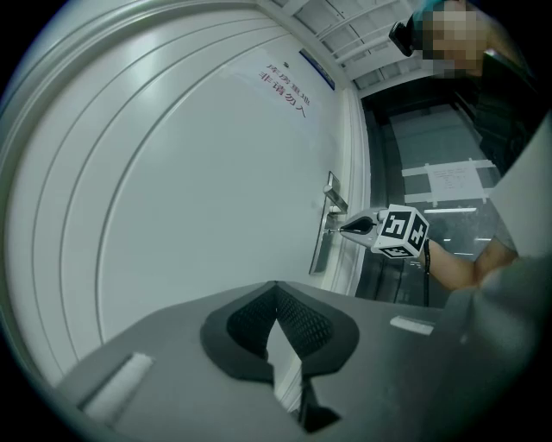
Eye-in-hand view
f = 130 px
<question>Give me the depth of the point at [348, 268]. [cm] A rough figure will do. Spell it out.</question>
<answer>thirty-nine centimetres</answer>
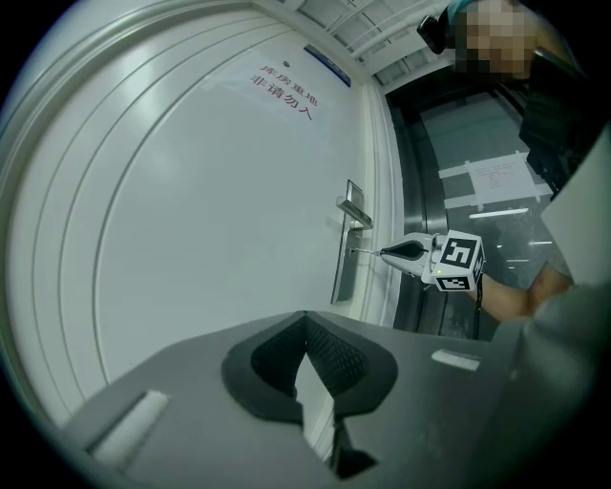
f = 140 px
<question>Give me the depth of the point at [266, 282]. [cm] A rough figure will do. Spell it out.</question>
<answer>twenty-three centimetres</answer>
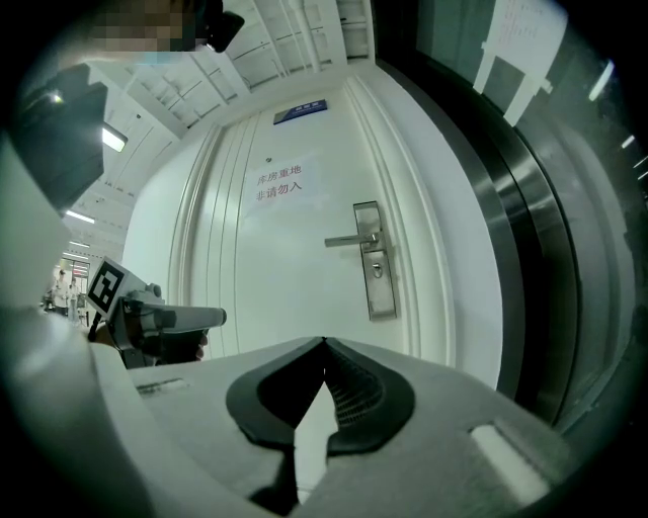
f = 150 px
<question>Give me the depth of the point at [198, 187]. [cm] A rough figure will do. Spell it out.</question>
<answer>sixty centimetres</answer>
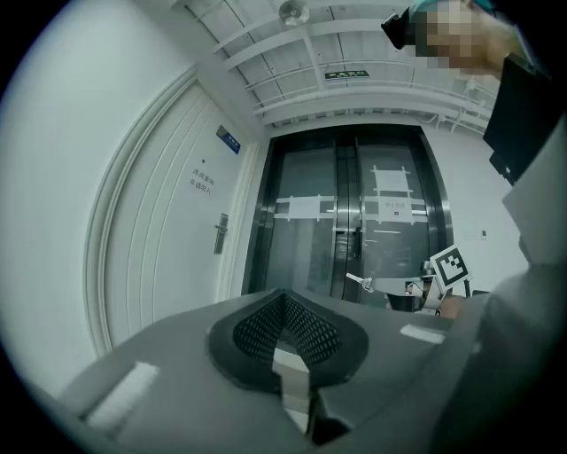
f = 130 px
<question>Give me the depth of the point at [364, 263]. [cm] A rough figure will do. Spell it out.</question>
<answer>ninety-five centimetres</answer>
